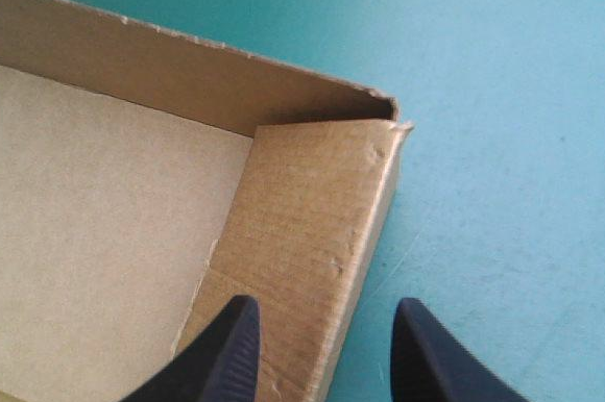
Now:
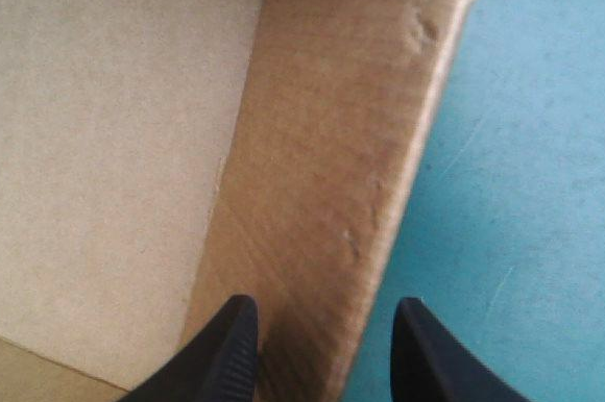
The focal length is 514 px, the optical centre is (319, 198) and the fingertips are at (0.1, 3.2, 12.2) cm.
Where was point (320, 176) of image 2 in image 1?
[312, 234]
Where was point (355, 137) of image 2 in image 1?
[336, 209]
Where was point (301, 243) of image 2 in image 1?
[297, 275]
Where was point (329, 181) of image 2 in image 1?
[318, 235]
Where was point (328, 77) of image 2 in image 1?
[315, 179]
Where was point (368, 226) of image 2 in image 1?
[347, 254]
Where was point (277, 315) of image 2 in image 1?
[278, 322]
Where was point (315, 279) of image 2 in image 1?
[310, 292]
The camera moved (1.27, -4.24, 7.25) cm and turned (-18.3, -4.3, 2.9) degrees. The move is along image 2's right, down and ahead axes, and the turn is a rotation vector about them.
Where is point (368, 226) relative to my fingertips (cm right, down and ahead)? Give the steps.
In image 1: (347, 254)
Lens distortion: small
Corrected for the turn = (347, 254) rotated by (18.3, 4.3, -2.9) degrees = (386, 85)
Disparity in y = 85 - 226 = -141 px
Pixels from centre = 85 - 198 = -113 px
Depth = (focal length * move down - pixels from centre * move ahead) / disparity = (514 * (-4.24) - (-113) * 7.25) / (-141) = (-2179.36 - (-819.25)) / (-141) = -1360.11 / (-141) = 9.6 cm
Right of the camera = (x - centre x) * depth / focal length = (368 - 319) * 9.6 / 514 = 0.9 cm
Down from the camera = (y - centre y) * depth / focal length = (226 - 198) * 9.6 / 514 = 0.5 cm
Offset = (right, down, depth) - fingertips = (0.9, 0.5, 9.6) - (0.1, 3.2, 12.2) = (0.8, -2.7, -2.6) cm
Between the fingers? no
